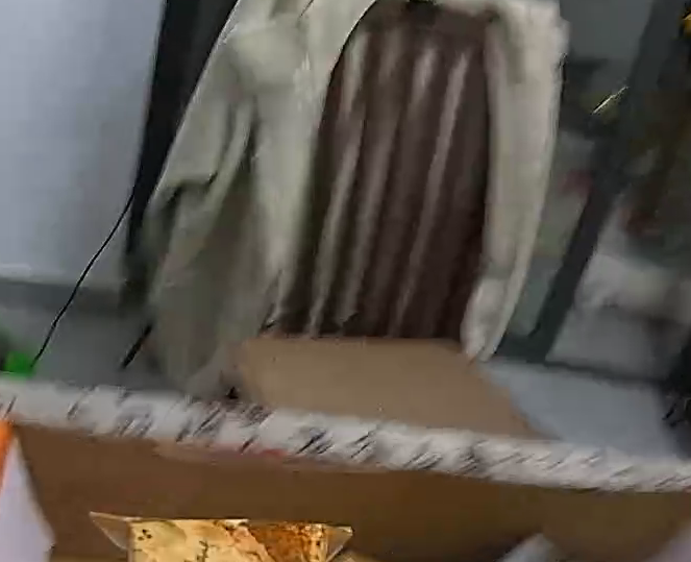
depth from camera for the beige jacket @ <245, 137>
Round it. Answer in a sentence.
It's roughly 0.96 m from the lens.
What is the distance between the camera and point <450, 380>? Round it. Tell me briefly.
Roughly 1.07 m from the viewpoint.
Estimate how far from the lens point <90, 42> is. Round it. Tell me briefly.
1.44 m from the camera.
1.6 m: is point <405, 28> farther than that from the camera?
no
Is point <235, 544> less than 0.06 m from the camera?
no
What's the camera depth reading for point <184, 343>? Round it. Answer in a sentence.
The camera is 1.13 m from point <184, 343>.
